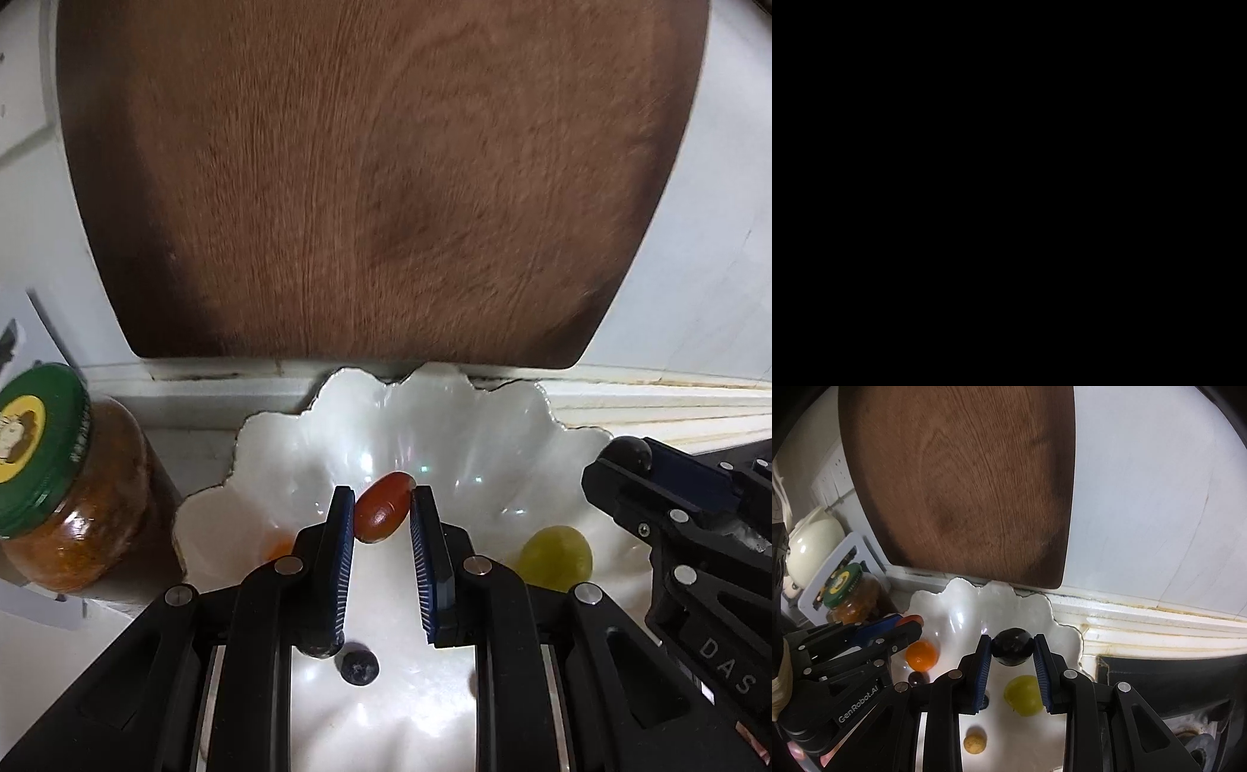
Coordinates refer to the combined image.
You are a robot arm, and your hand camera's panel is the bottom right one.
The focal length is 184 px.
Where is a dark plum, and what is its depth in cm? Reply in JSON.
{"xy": [1013, 646], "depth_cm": 10.8}
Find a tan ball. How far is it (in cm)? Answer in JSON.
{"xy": [974, 744], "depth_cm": 14.4}
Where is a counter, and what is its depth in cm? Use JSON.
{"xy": [1158, 632], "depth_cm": 22.5}
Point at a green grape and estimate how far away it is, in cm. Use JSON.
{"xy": [1024, 695], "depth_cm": 16.3}
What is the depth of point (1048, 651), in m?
0.10
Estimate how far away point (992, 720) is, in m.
0.18
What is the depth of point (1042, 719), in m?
0.17
